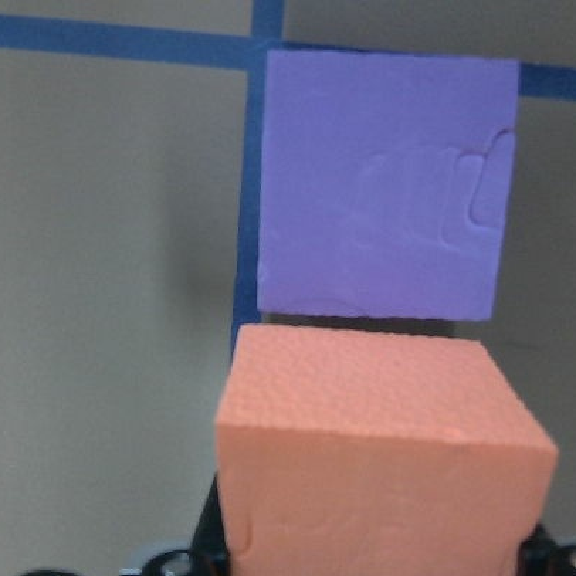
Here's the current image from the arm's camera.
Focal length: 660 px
Test: the purple block @ (x=385, y=183) width greater than 8 cm?
Options: No | Yes
Answer: No
Which is the more distant of the purple block @ (x=385, y=183) and the orange block @ (x=379, y=497)?
Options: the orange block | the purple block
Answer: the purple block
how far the orange block @ (x=379, y=497) from the purple block @ (x=385, y=183)
Options: 7 cm | 13 cm
Answer: 7 cm
